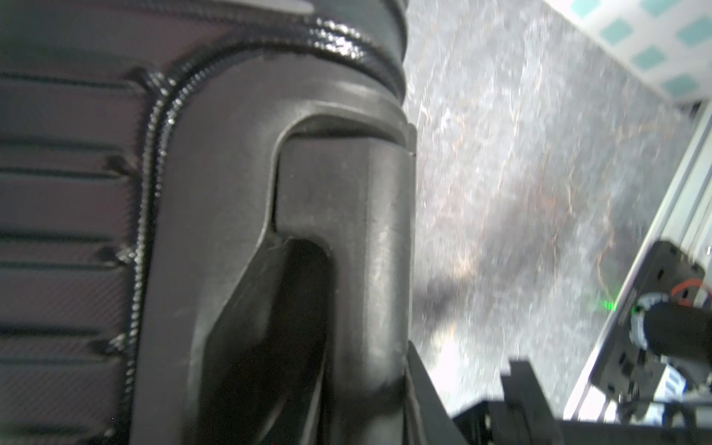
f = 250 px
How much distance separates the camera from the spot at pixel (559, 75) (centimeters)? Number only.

33.1

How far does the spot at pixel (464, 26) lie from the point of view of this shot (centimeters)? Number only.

31.6

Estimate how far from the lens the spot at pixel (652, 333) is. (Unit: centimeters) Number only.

29.3

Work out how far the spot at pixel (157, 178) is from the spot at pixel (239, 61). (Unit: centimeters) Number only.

3.6

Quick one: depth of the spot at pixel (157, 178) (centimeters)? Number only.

6.6

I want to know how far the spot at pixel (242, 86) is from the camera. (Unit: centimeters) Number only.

6.3

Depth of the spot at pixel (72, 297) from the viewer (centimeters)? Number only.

6.6

